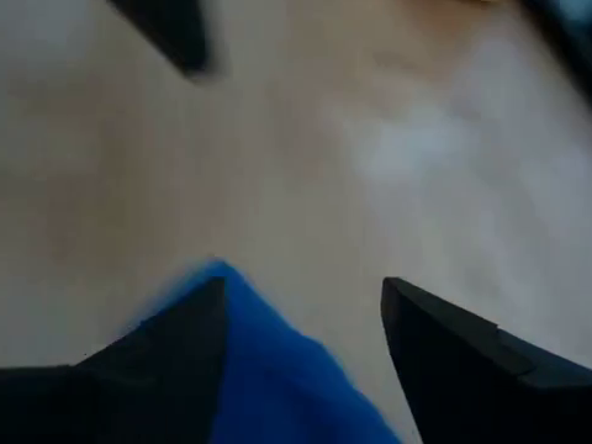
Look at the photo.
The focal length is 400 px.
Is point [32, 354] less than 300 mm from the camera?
Yes
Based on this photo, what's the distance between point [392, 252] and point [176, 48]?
140 mm
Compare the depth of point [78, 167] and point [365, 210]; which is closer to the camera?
Point [78, 167]
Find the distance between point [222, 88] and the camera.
219 mm
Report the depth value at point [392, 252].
207 mm
